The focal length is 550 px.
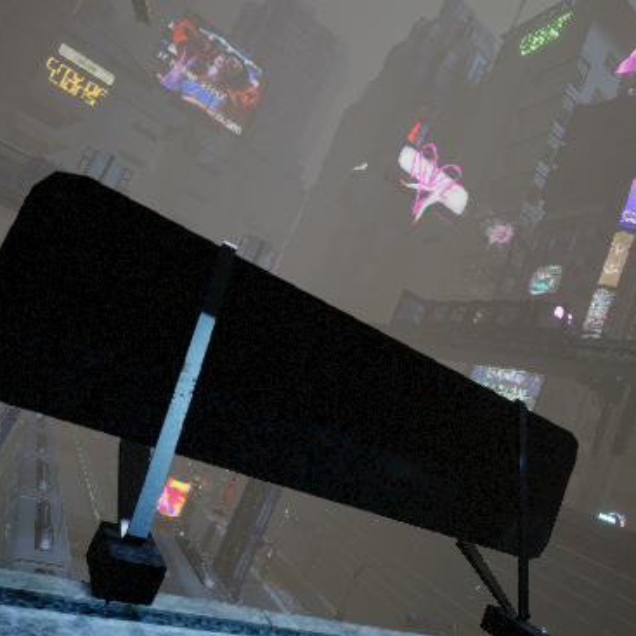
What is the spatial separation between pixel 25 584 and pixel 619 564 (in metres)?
29.5

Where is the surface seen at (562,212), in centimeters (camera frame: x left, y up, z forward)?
(-2680, 1147, 5786)

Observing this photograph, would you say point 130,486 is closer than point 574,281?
Yes

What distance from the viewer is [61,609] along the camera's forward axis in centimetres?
369

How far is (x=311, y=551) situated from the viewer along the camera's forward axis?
47720mm

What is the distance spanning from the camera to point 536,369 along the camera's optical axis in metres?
41.3

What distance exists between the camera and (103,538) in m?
4.34

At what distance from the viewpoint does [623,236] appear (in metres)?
48.1

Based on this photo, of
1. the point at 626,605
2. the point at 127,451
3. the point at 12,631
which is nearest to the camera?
the point at 12,631

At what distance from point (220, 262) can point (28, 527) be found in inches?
1147

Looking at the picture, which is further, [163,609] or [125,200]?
[125,200]

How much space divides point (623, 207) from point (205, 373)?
58.6m

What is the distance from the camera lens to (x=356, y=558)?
142 feet

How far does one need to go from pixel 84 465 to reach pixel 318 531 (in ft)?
95.4

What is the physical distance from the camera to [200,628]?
4.02 m

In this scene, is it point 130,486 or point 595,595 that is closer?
point 130,486

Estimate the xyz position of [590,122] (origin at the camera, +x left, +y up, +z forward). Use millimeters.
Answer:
(-29955, 21360, 58328)

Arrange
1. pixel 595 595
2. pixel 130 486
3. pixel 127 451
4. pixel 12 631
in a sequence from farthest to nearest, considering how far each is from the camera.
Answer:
pixel 595 595
pixel 127 451
pixel 130 486
pixel 12 631

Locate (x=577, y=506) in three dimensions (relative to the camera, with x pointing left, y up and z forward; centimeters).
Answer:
(-1605, -1167, 3126)

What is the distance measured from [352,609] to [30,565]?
2689 centimetres

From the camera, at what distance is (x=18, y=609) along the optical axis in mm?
3538

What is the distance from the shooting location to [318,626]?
182 inches

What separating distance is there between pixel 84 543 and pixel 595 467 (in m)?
36.2
